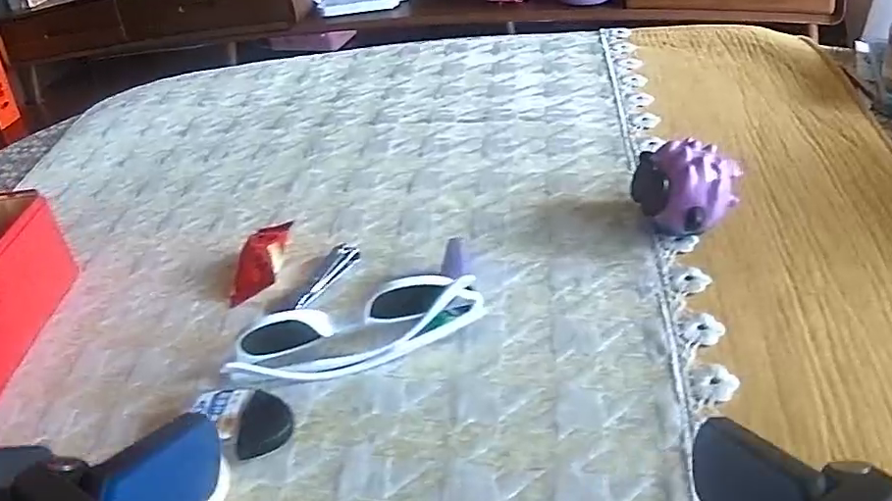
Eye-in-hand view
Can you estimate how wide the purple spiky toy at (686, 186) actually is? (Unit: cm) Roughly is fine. 6 centimeters.
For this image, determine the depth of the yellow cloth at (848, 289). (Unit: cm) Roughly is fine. 33 centimeters.
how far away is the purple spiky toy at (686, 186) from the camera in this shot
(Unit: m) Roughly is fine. 0.36 meters.
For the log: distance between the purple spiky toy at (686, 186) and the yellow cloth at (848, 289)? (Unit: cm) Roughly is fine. 10 centimeters.
